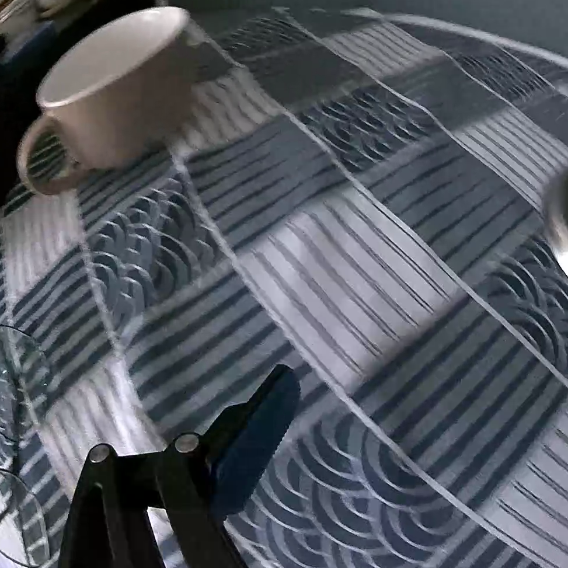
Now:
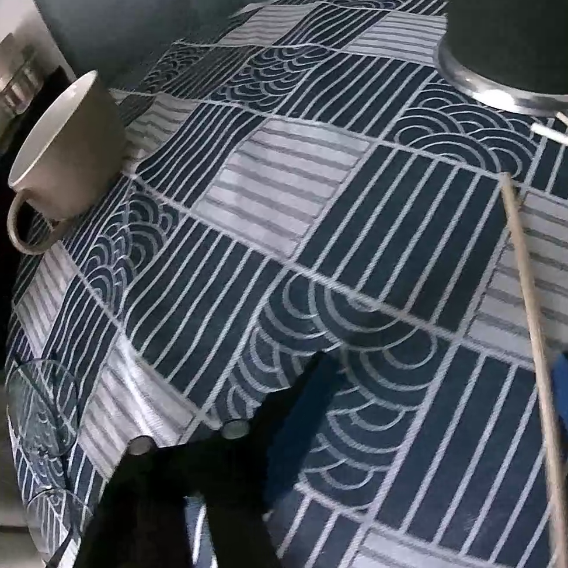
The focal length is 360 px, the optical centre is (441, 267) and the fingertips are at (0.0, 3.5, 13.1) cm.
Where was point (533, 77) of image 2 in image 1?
out of view
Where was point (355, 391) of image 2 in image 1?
[374, 537]
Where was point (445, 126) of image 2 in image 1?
[531, 296]
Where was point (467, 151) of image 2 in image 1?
[543, 336]
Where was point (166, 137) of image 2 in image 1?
[232, 134]
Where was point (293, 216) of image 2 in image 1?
[357, 339]
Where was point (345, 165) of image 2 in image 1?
[426, 303]
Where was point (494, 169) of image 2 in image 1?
[559, 365]
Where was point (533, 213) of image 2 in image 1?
out of view
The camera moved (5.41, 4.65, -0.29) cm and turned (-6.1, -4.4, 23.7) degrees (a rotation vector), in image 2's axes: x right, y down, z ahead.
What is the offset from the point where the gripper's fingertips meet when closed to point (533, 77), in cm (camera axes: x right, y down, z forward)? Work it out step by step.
Match in image 1: out of view, so can't triangulate
Depth by eye ≈ 16.5 cm
Right of the camera ≈ 4.8 cm
Down from the camera ≈ -9.9 cm
From the fingertips = (right, down, depth) − fingertips = (4.8, -9.9, 16.5) − (0.0, 3.5, 13.1) = (4.8, -13.4, 3.4) cm
Between the fingers? no
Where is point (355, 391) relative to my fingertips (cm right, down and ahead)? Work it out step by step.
Match in image 1: (374, 537)
Lens distortion: too large to triangulate
Depth by eye ≈ 11.9 cm
Right of the camera ≈ -3.0 cm
Down from the camera ≈ 4.4 cm
From the fingertips = (right, down, depth) − fingertips = (-3.0, 4.4, 11.9) − (0.0, 3.5, 13.1) = (-3.0, 0.9, -1.2) cm
Between the fingers? maybe
